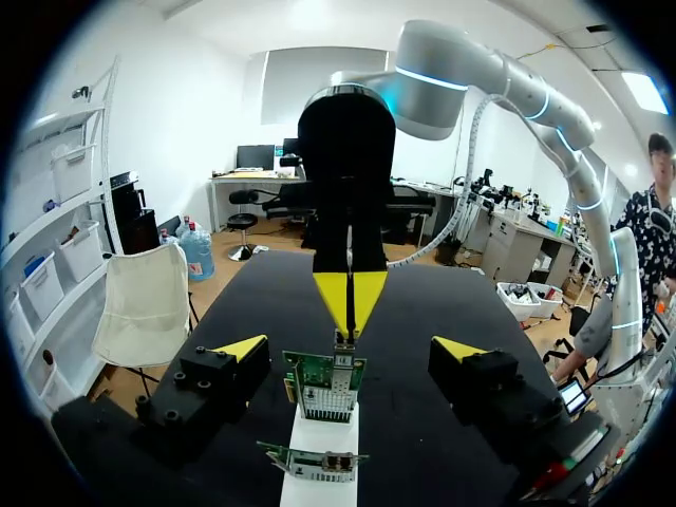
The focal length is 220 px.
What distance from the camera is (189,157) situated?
5.834ft

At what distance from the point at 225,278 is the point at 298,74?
2.689 metres

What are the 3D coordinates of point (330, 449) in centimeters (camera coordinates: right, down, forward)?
(-2.1, 21.7, 18.2)

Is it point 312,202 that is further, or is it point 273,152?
point 273,152

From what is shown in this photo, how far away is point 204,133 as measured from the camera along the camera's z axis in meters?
1.875

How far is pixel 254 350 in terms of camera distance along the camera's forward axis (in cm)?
8.6

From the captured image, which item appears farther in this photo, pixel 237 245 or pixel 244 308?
pixel 237 245

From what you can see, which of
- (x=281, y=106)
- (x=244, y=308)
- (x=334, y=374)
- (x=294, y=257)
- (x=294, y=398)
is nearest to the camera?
(x=334, y=374)

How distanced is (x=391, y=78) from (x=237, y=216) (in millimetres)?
2182

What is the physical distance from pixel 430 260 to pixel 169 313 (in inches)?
93.48

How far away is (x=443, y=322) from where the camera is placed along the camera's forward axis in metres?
0.410

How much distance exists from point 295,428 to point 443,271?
54.3cm

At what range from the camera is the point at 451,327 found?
39.6 cm

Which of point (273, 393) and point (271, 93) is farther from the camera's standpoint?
point (271, 93)

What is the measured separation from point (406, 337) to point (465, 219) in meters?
2.365

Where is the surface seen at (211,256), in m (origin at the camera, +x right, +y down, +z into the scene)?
(-1.206, -0.021, 1.701)

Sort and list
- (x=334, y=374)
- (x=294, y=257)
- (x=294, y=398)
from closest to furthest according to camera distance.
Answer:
1. (x=334, y=374)
2. (x=294, y=398)
3. (x=294, y=257)

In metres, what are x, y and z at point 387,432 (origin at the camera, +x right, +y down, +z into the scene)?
(0.049, 0.220, 0.214)

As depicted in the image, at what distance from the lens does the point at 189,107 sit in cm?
147.4

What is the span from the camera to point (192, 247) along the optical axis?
4.966 ft

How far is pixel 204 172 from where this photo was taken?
2104 millimetres

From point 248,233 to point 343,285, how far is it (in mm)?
2805

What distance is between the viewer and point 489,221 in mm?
1831
